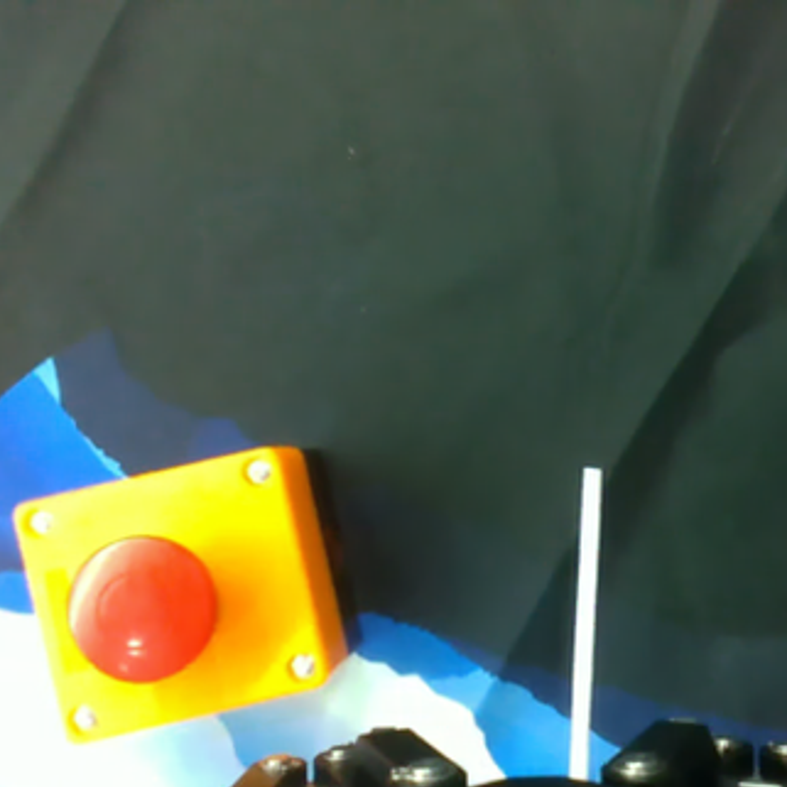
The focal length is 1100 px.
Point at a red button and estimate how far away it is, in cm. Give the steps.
Position in the image: (140, 611)
Edges: (69, 610), (214, 610)
Span in the image = 214 - 69 = 145 px
Real span: about 3.8 cm
Distance from the camera = focal length * real span / span in the image = 1100 * 3.8 / 145 = 28.8 cm
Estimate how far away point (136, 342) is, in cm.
38.3
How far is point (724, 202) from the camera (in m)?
0.383
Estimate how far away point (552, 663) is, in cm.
38.2
